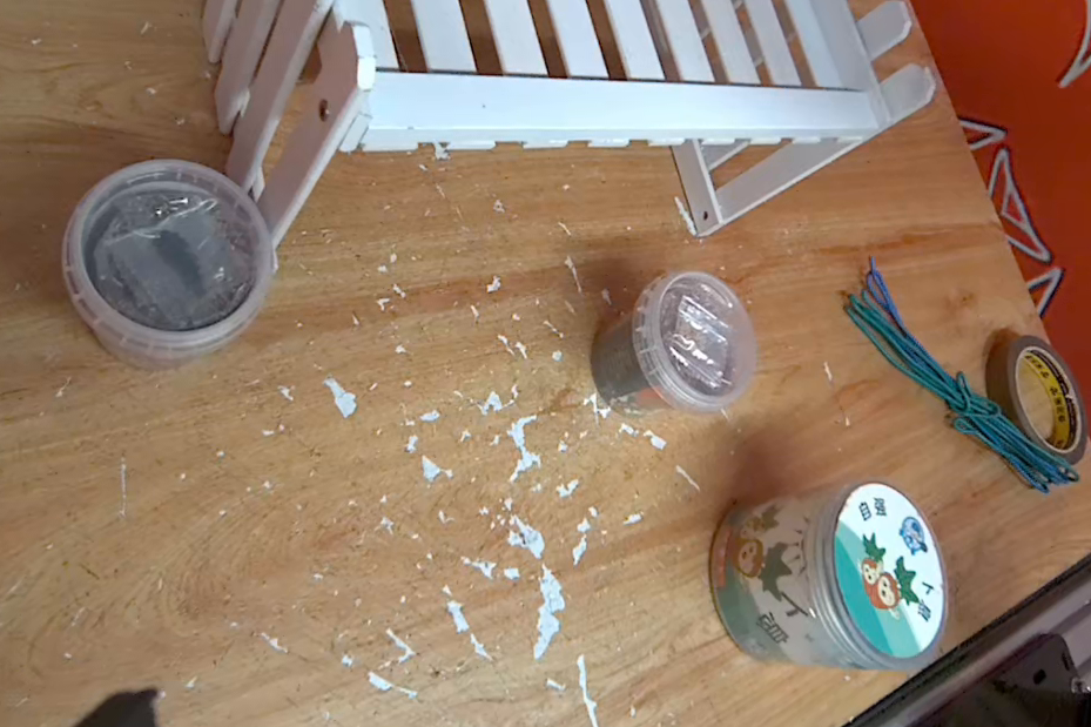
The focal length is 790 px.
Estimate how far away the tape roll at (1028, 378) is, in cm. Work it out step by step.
Physical span ≈ 10.9 cm
Edge pixels: (994, 346), (1087, 440)
Span in pixels = sqrt((1087 - 994)^2 + (440 - 346)^2) = 132 px
Depth = focal length * physical span / span in pixels = 790 * 10.9 / 132 = 65.2 cm
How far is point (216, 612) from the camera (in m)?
0.31
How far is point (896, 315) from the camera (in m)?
0.58
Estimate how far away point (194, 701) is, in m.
0.30
